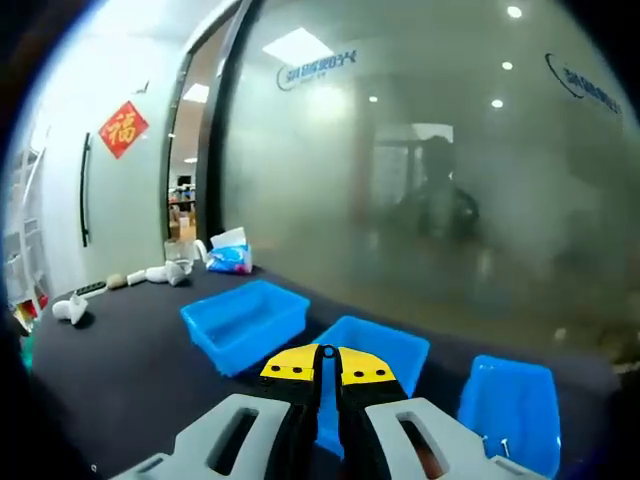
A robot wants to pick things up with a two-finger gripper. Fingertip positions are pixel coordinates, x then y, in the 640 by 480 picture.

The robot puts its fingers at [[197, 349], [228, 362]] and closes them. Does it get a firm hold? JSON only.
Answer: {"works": false, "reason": "finger_hits_object"}

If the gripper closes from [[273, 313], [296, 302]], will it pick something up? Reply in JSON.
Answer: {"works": true}

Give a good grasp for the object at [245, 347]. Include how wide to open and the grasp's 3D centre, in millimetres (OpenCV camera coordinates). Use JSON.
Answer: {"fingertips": [[192, 351], [213, 339]], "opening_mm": 37, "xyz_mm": [-167, 130, 219]}

